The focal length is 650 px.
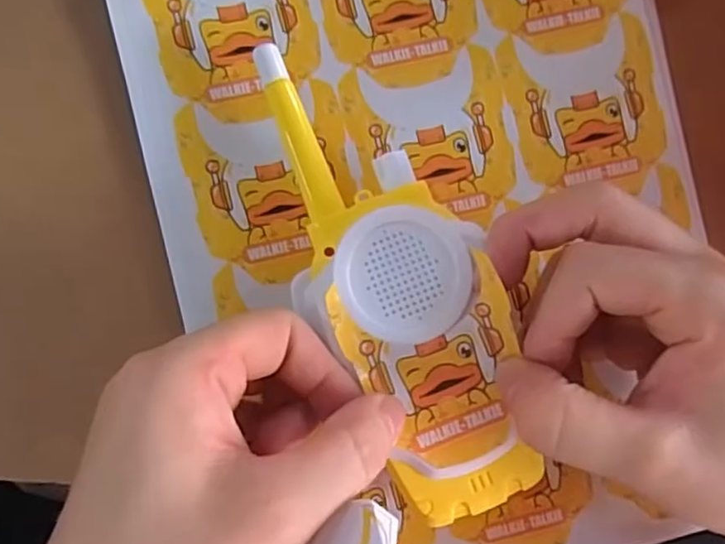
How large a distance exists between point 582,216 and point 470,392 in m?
0.07

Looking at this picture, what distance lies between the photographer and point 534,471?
0.710 ft

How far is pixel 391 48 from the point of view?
0.24 meters

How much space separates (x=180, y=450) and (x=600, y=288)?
0.395ft

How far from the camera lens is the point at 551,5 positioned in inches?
9.86

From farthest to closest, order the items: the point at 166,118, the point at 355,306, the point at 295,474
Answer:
the point at 166,118 > the point at 355,306 > the point at 295,474

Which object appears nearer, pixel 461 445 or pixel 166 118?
pixel 461 445

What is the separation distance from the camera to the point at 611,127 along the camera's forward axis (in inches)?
9.81

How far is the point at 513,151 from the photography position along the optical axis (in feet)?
0.81

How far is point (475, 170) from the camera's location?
0.24 meters

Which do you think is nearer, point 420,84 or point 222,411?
point 222,411

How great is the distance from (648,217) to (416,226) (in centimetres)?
7.0

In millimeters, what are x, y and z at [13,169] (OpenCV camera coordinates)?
(-126, -37, 237)

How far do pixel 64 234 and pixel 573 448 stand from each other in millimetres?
187

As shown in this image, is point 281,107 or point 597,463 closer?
point 597,463

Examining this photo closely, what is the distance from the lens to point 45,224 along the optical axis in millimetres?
238

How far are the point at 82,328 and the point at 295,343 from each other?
0.306 feet

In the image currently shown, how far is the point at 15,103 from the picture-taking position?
238mm

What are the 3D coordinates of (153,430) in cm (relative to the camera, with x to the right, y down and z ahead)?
(-5.1, 3.9, 16.1)

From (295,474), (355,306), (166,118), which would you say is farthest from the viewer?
(166,118)

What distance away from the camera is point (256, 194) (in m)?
0.24

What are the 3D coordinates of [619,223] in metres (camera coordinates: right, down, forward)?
(0.077, -0.014, 0.195)
